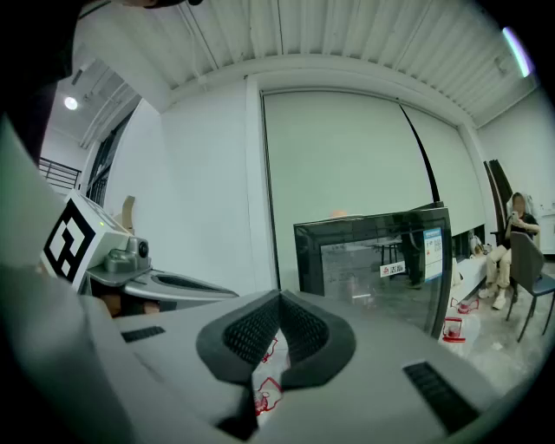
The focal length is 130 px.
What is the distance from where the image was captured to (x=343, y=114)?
3.188 feet

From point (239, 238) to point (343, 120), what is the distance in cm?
135.3

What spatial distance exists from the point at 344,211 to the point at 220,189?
2.919 feet

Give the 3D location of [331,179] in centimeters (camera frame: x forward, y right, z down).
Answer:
(94.3, 39.1, -33.5)

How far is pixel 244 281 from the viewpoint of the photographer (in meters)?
0.772

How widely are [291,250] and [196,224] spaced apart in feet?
2.258

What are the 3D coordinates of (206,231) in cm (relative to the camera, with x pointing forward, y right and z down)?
(80.4, -49.1, 5.6)

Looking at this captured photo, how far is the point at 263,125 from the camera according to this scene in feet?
3.217

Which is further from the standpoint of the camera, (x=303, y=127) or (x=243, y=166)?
(x=303, y=127)

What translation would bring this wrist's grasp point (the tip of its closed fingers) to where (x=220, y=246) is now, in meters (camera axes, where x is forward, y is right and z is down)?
(0.684, -0.377, 0.096)

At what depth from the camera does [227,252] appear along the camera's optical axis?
78.4 cm

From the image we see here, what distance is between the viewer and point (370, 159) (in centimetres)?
94.7

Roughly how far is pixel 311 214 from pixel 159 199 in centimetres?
123.3

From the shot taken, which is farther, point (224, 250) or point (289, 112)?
point (289, 112)

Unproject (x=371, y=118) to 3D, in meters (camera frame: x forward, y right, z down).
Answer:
(0.956, 0.921, -1.068)

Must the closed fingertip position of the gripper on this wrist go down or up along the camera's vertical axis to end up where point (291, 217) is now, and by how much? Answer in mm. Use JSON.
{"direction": "up", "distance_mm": 97}

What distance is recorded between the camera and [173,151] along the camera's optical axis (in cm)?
86.9

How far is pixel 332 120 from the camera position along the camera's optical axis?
3.197 ft

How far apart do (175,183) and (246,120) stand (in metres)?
0.734

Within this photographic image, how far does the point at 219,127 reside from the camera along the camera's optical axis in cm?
83.8

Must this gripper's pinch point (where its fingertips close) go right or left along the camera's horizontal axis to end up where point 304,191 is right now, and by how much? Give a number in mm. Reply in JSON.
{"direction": "right", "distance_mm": 184}

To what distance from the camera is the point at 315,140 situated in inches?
38.16

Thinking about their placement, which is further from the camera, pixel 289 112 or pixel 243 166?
pixel 289 112

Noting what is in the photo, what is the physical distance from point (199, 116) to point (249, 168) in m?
0.810

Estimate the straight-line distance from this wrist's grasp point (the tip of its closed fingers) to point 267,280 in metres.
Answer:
0.720
